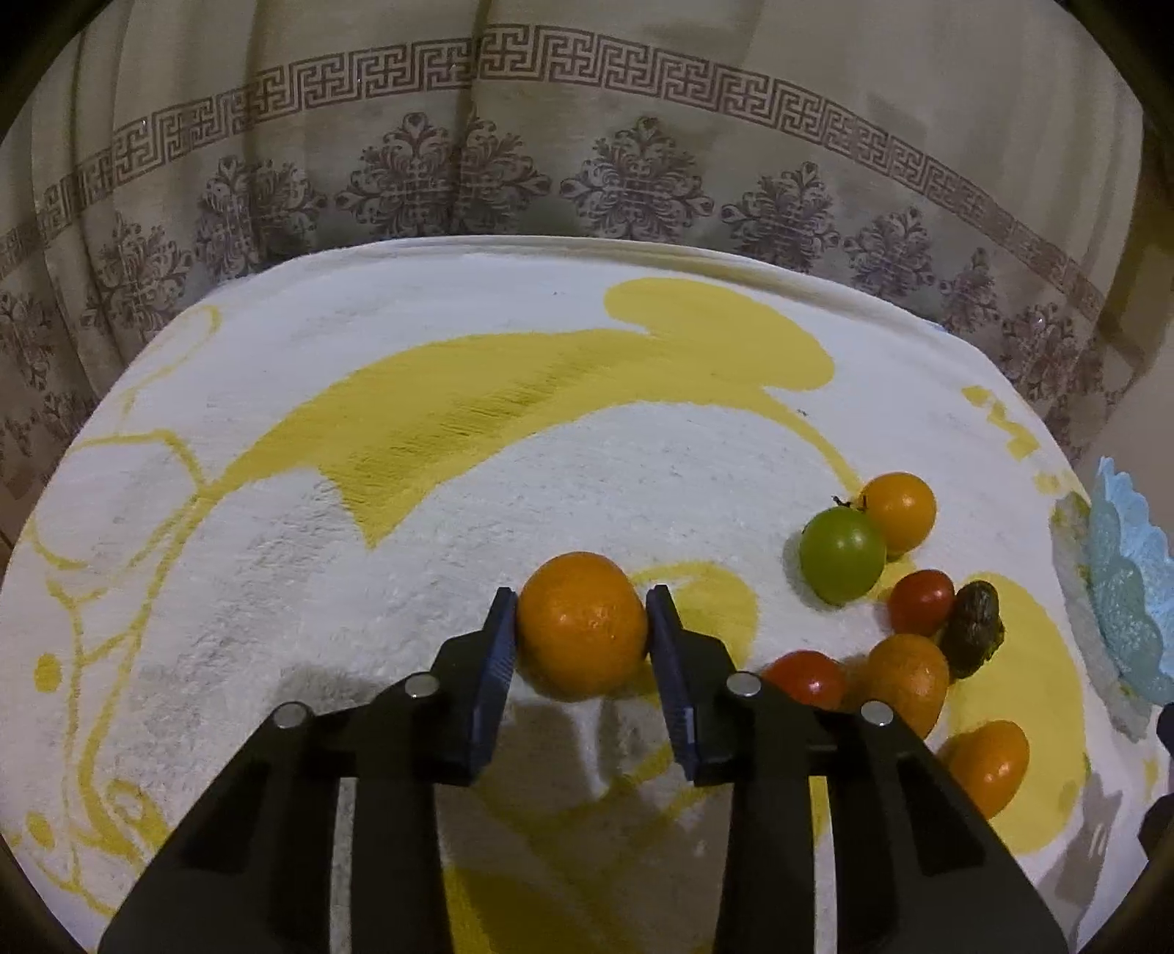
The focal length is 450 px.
After rotating the frame by 180°, which direction from the green tomato at pixel (840, 555), left or right, would you look to find the orange at pixel (582, 624)?
right
Were the green tomato at pixel (840, 555) swapped with the orange at pixel (582, 624), would the green tomato at pixel (840, 555) move toward the right side of the frame?
no
